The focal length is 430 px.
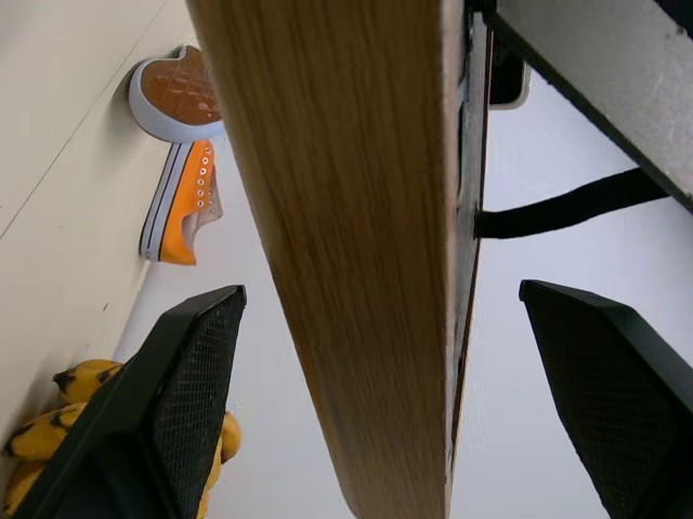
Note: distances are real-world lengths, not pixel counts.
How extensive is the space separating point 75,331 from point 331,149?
0.45 meters

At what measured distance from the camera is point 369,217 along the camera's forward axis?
2.52 inches

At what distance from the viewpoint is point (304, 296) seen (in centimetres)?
8.0

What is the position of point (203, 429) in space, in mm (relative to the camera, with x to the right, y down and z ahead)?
(-25, 31, 76)

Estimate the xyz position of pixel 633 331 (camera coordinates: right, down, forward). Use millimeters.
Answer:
(48, 12, 70)

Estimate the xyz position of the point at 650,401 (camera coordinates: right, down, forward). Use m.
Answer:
(0.045, 0.021, 0.062)

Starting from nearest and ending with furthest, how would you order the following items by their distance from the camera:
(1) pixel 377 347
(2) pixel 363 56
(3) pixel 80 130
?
(2) pixel 363 56 → (1) pixel 377 347 → (3) pixel 80 130

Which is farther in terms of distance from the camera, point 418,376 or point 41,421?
point 41,421

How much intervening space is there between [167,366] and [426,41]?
5.8 centimetres

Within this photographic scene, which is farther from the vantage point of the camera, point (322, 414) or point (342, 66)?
point (322, 414)

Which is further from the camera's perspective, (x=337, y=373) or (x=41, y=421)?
(x=41, y=421)

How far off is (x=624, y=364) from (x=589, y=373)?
10 millimetres

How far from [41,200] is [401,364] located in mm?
305

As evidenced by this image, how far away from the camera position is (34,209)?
280mm

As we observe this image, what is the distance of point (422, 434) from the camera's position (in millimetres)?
97

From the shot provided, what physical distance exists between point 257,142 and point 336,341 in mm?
41

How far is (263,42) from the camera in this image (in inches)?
2.23

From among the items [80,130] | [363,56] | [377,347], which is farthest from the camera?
[80,130]

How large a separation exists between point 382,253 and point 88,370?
374mm

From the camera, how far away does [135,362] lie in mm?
66

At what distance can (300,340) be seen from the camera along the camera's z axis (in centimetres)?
8.8

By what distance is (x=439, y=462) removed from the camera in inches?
4.10

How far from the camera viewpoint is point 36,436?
1.053 ft
